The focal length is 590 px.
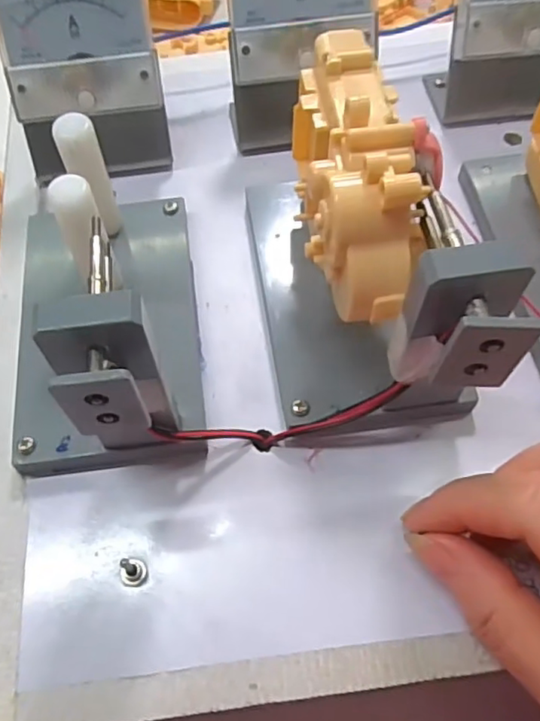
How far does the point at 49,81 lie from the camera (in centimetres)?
25.5

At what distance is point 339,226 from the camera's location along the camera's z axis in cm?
17.4

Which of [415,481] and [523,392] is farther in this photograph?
[523,392]

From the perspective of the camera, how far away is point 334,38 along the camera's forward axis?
208mm

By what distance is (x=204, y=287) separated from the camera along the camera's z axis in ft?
0.832

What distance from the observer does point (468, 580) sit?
175mm

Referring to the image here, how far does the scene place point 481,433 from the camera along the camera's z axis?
219 mm

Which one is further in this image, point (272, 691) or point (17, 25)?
point (17, 25)

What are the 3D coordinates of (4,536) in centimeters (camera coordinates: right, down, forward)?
(-9.2, 6.1, 19.8)

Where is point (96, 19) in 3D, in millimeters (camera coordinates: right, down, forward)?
(-72, -141, 250)

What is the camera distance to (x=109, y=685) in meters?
0.175

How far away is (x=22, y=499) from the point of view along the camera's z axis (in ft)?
0.676

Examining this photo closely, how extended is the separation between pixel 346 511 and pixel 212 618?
0.186ft

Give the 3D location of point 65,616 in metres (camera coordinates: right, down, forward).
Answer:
(-0.066, 0.083, 0.185)

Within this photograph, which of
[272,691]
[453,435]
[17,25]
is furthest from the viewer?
[17,25]

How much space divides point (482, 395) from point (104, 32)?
21.4 cm

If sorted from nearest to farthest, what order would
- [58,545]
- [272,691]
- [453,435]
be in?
1. [272,691]
2. [58,545]
3. [453,435]

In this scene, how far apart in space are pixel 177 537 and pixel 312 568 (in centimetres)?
4.7

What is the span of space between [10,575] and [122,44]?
217 mm

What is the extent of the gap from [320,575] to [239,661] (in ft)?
0.122

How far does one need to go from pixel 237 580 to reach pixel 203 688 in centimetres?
3.4

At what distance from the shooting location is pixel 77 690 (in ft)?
0.571

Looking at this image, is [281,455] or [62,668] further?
[281,455]
